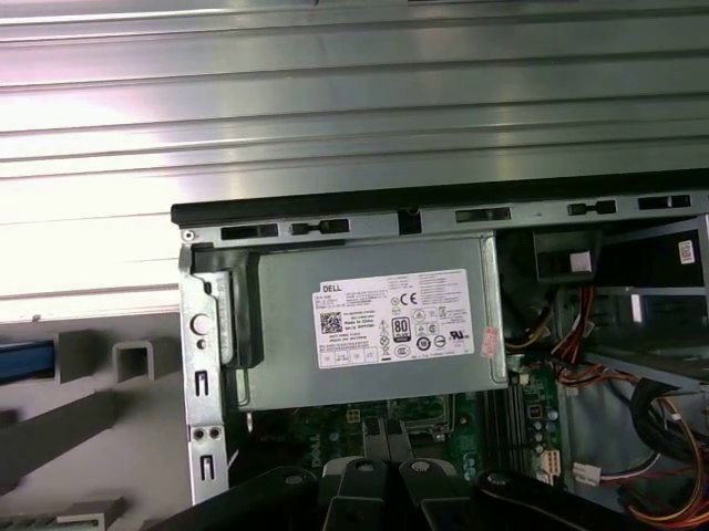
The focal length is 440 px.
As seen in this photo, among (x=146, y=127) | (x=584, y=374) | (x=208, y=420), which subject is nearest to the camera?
(x=208, y=420)

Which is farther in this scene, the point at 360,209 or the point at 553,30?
the point at 553,30

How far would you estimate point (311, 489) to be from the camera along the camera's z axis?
3.99 inches

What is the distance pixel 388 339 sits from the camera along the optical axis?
217 mm

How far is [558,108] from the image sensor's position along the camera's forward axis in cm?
39.0

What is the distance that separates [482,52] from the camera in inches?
15.32

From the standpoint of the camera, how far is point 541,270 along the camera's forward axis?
223 mm

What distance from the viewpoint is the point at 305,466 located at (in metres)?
0.349

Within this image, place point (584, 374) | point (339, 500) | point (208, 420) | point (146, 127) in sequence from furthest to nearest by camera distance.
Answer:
point (146, 127) > point (584, 374) > point (208, 420) > point (339, 500)

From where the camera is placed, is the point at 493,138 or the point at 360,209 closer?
the point at 360,209

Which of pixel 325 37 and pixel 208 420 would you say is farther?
pixel 325 37

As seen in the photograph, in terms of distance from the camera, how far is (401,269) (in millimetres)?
218

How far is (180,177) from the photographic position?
1.235 feet

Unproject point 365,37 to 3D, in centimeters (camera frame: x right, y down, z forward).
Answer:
(0.9, -20.8, 38.6)

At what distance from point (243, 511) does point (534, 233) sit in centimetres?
18.9

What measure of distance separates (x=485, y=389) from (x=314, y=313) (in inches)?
3.68

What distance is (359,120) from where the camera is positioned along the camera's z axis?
1.257ft

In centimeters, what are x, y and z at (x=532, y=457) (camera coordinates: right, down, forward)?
(14.4, 15.1, 35.1)

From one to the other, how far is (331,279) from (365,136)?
0.679 ft

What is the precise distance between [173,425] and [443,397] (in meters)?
0.224

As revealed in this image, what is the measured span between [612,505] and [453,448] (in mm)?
148

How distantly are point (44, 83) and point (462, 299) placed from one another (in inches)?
15.79

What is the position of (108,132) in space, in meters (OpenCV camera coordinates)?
(-0.214, -0.121, 0.376)
